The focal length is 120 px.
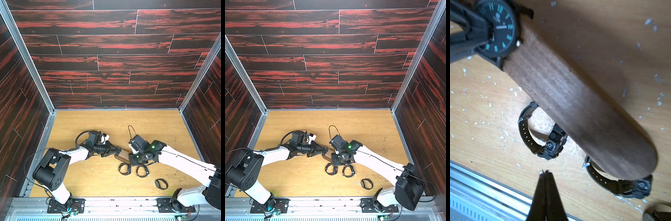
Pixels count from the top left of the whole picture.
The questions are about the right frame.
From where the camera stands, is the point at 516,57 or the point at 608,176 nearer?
the point at 516,57

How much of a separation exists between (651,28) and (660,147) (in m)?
0.143

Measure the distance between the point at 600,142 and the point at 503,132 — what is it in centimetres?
17.8

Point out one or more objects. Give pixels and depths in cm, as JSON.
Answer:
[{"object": "watch", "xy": [500, 28], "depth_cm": 9.0}, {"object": "stand", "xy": [573, 99], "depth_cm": 11.0}]

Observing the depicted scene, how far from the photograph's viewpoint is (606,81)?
181mm

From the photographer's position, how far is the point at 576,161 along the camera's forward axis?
0.697ft

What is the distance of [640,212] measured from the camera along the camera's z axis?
0.217 metres

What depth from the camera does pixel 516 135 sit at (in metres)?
0.218

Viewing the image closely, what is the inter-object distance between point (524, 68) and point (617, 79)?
128mm

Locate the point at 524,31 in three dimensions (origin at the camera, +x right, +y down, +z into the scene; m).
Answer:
(-0.030, -0.061, 0.097)

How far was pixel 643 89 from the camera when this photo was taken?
0.584 ft

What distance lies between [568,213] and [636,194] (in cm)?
13.7

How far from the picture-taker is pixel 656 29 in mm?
163

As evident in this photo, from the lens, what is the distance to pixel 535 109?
0.202 m

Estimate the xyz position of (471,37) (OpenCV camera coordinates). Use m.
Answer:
(-0.067, -0.051, 0.083)

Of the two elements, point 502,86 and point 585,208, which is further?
point 585,208

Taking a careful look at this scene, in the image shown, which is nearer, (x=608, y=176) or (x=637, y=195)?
(x=637, y=195)

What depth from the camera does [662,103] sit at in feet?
0.587
